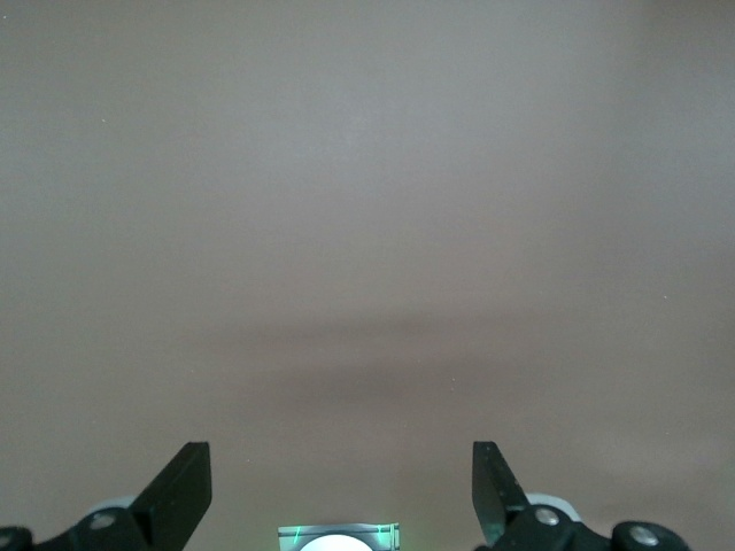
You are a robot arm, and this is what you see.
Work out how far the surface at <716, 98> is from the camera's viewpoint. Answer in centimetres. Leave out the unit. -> 61
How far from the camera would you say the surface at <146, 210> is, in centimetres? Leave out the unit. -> 62
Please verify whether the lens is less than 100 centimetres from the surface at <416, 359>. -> yes
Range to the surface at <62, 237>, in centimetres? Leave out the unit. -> 63
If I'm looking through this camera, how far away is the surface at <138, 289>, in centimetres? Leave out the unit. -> 64
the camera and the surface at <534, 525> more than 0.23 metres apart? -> no
